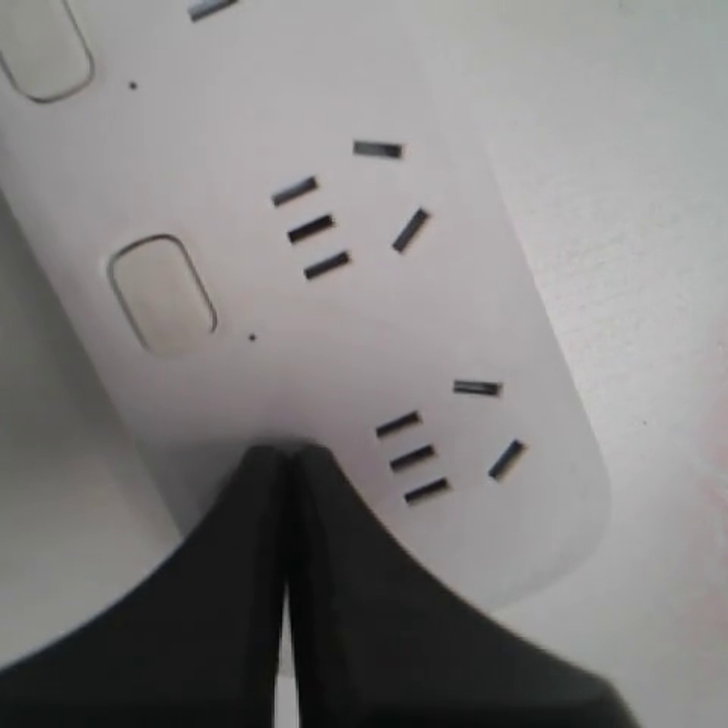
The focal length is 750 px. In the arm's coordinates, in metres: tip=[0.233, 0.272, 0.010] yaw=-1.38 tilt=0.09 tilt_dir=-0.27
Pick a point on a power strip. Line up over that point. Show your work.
Power strip: at (273, 241)
Spot straight below the gripper: (280, 482)
Offset right in the picture: about -0.003 m
Offset up in the picture: about 0.046 m
Picture right, in the arm's axes = (cos(yaw), sin(yaw)) = (cos(-1.38), sin(-1.38)) = (0.190, -0.982)
Picture up, in the arm's axes = (-sin(yaw), cos(yaw)) = (0.982, 0.190)
Move = offset right * picture right + offset up * picture up = -0.003 * (0.190, -0.982) + 0.046 * (0.982, 0.190) = (0.045, 0.012) m
Target = tip + move = (0.233, 0.272) + (0.045, 0.012) = (0.278, 0.284) m
Length of the move = sqrt(0.045^2 + 0.012^2) = 0.047 m
Lined up before moving (within 0.02 m)? 0.047 >= 0.02, so no
